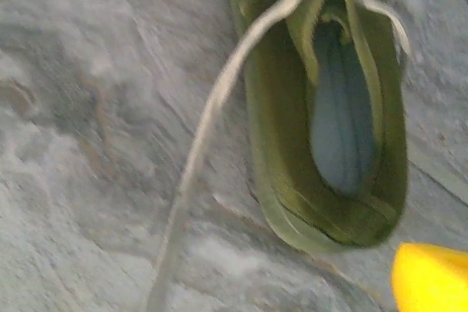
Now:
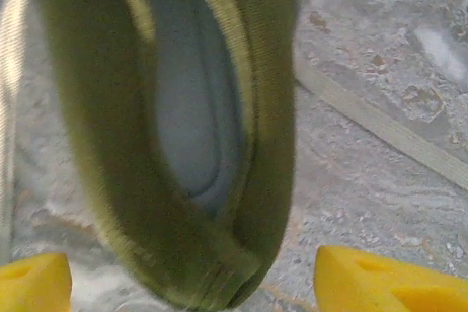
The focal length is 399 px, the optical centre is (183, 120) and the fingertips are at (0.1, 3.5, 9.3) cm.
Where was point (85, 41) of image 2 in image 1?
[278, 80]
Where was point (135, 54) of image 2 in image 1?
[305, 93]
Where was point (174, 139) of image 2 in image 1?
[319, 152]
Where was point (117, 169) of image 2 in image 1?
[290, 155]
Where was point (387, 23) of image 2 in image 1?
[446, 115]
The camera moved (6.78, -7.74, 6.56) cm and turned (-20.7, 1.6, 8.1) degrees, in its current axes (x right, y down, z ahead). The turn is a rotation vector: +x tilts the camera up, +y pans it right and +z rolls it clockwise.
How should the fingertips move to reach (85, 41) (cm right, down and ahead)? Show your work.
Match in image 1: (278, 80)
Lens distortion: small
Without the rotation = (278, 80) rotated by (20.7, -1.6, -8.1) degrees = (258, -91)
Shift in x = 258 - 85 = 173 px
Pixels from centre = 258 - 183 = 75 px
Depth = (focal length * move right - pixels from centre * move ahead) / shift = (399 * 6.78 - 75 * 6.56) / 173 = (2705.22 - 492) / 173 = 2213.22 / 173 = 12.8 cm
Right of the camera = (x - centre x) * depth / focal length = (85 - 183) * 12.8 / 399 = -3.1 cm
Down from the camera = (y - centre y) * depth / focal length = (41 - 120) * 12.8 / 399 = -2.5 cm
From the fingertips = (right, down, depth) - fingertips = (-3.1, -2.5, 12.8) - (0.1, 3.5, 9.3) = (-3.2, -6.0, 3.5) cm
Between the fingers? no
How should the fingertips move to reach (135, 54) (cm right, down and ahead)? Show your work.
Match in image 1: (305, 93)
Lens distortion: small
Without the rotation = (305, 93) rotated by (20.7, -1.6, -8.1) degrees = (289, -80)
Shift in x = 289 - 135 = 154 px
Pixels from centre = 289 - 183 = 106 px
Depth = (focal length * move right - pixels from centre * move ahead) / shift = (399 * 6.78 - 106 * 6.56) / 154 = (2705.22 - 695.36) / 154 = 2009.86 / 154 = 13.1 cm
Right of the camera = (x - centre x) * depth / focal length = (135 - 183) * 13.1 / 399 = -1.6 cm
Down from the camera = (y - centre y) * depth / focal length = (54 - 120) * 13.1 / 399 = -2.2 cm
From the fingertips = (right, down, depth) - fingertips = (-1.6, -2.2, 13.1) - (0.1, 3.5, 9.3) = (-1.7, -5.7, 3.8) cm
Between the fingers? no
